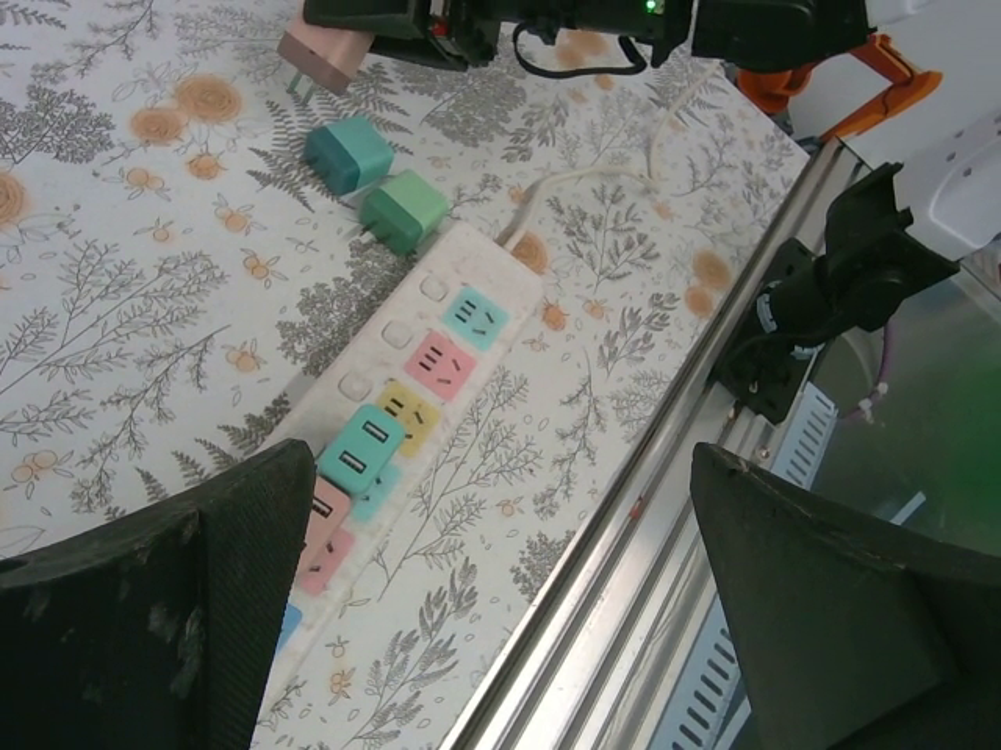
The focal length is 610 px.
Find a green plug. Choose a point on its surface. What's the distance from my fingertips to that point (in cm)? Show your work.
Where the fingertips would meet: at (499, 453), depth ≈ 14.9 cm
Green plug: at (405, 211), depth ≈ 39.9 cm
Ahead = object depth − fingertip depth = 39.9 − 14.9 = 25.0 cm
Right of the fingertips ≈ -5.9 cm
Down from the fingertips ≈ -12.6 cm
Distance = √(ahead² + right² + down²) = √(25.0² + (-5.9)² + (-12.6)²) = 28.6 cm
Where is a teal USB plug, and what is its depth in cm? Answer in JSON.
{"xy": [363, 449], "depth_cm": 27.7}
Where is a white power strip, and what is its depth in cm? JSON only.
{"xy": [423, 361], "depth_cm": 35.8}
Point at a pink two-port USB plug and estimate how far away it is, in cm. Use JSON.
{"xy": [324, 57], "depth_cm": 36.5}
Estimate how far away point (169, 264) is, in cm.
35.5
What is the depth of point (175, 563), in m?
0.088
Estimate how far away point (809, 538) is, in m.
0.088
